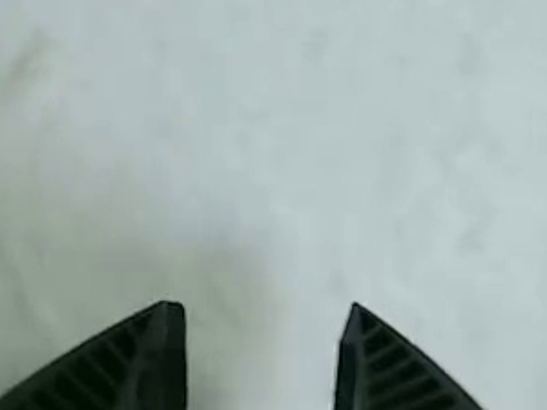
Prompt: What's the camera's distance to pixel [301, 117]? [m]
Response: Around 0.162 m.

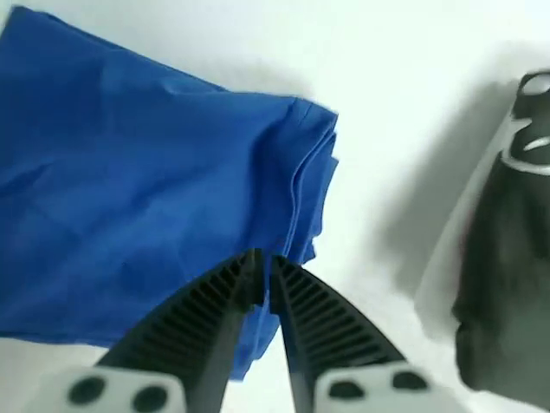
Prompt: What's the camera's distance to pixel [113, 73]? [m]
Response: Around 0.175 m.

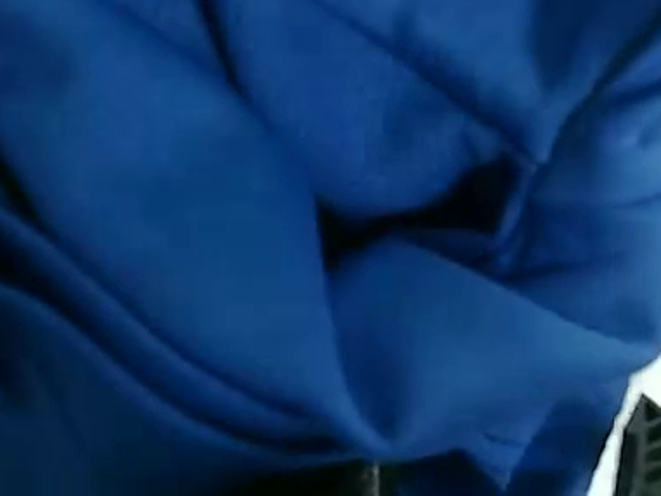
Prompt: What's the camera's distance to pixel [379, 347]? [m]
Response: Around 0.101 m.

